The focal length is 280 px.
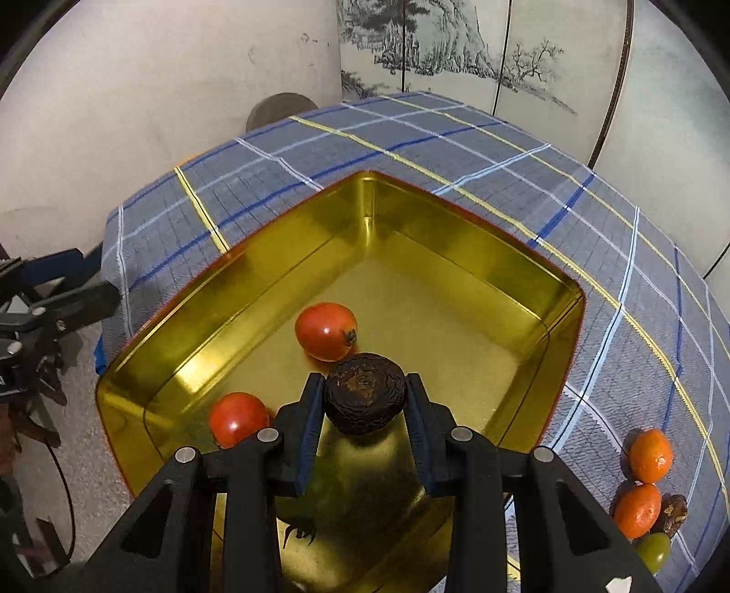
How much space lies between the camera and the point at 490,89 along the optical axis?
74.1 centimetres

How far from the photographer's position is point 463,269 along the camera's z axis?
19.1 centimetres

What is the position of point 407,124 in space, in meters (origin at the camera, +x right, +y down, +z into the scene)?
(0.073, -0.287, 0.365)

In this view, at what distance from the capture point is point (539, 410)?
0.340 ft

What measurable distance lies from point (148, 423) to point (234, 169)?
1.004ft

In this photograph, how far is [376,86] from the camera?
3.764 feet

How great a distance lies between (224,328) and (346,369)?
104 millimetres

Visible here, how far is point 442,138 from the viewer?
335 mm

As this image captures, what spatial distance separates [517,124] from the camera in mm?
723

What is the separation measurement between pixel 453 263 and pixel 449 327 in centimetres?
5.3

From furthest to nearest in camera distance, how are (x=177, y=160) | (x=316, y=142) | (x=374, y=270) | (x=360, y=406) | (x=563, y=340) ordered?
(x=177, y=160)
(x=316, y=142)
(x=374, y=270)
(x=563, y=340)
(x=360, y=406)

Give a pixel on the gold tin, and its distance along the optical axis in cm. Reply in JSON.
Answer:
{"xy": [456, 237], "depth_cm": 17.7}

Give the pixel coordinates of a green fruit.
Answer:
(655, 550)

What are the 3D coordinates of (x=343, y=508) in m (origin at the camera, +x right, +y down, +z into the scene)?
(-0.008, 0.100, 0.114)

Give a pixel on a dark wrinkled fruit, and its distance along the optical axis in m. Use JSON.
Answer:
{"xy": [363, 392], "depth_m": 0.102}

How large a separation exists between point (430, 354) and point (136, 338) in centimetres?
16.8

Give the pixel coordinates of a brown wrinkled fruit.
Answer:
(673,510)

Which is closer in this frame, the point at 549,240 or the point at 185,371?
the point at 185,371

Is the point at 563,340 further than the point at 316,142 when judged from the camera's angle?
No

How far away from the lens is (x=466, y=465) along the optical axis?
60mm

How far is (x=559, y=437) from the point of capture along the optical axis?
0.12 metres
